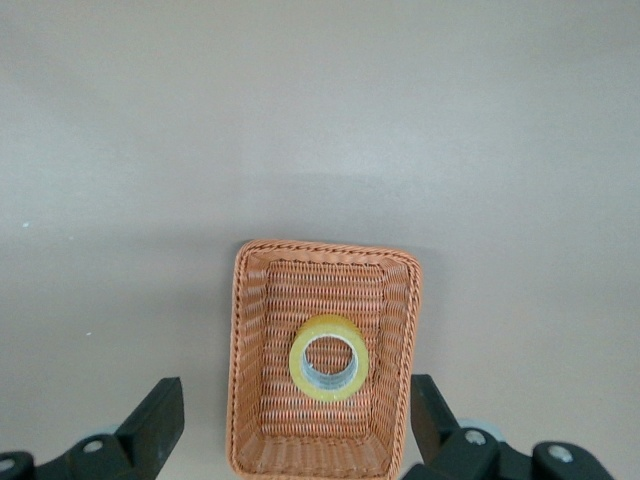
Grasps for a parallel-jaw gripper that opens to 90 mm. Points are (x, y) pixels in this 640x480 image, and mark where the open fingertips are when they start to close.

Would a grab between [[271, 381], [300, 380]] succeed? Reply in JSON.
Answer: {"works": false, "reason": "finger_hits_object"}

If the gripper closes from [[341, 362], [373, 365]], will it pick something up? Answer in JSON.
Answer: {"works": true}

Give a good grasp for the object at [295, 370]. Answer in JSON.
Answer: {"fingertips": [[283, 355], [312, 354]]}

